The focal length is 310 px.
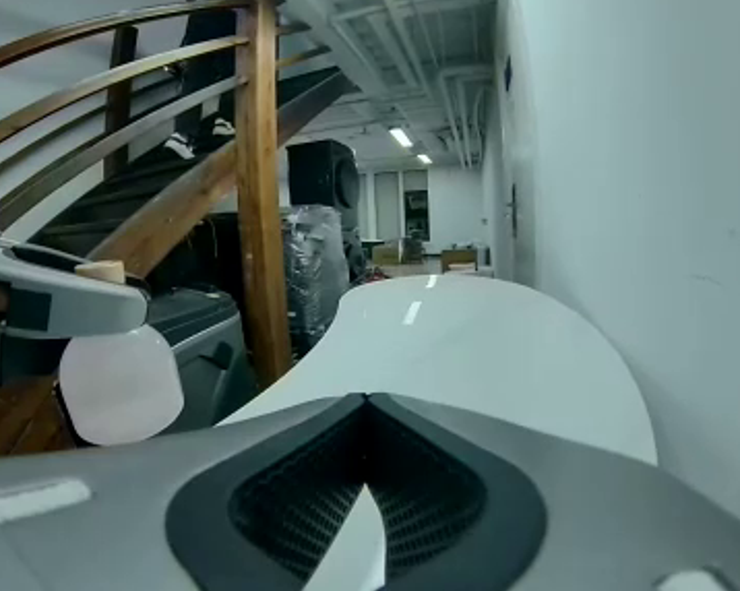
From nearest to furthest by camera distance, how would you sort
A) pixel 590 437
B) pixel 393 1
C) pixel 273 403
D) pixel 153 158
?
pixel 590 437, pixel 273 403, pixel 393 1, pixel 153 158

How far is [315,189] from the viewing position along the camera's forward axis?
250.3 cm

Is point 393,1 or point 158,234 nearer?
point 158,234

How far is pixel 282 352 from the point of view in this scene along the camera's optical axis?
154.7 centimetres

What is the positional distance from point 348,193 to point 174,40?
2082 millimetres

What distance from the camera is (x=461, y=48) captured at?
2.00 metres

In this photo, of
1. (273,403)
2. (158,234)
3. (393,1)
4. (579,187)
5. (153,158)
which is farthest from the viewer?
(153,158)

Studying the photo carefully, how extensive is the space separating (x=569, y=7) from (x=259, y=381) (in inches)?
71.26

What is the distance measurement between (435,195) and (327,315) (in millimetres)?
2869

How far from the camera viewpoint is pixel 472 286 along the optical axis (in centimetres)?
93.8

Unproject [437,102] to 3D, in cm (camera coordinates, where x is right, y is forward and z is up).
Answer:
(71.0, 283.7, 199.3)

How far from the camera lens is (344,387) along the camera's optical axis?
45.1cm

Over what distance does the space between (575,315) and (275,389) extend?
1.984 ft

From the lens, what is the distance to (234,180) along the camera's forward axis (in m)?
1.32

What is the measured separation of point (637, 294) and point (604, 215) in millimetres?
180

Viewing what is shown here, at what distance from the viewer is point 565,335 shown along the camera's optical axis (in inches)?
20.88

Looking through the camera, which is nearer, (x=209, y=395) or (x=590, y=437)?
(x=590, y=437)

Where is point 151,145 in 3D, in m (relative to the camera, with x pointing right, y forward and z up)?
(-1.695, 1.949, 1.102)

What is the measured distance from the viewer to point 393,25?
1.63 meters

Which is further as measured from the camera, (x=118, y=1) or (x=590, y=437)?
(x=118, y=1)

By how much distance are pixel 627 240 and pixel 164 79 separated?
10.008ft

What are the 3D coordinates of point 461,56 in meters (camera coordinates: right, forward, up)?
(0.775, 2.080, 1.948)

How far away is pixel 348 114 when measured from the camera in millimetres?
3015
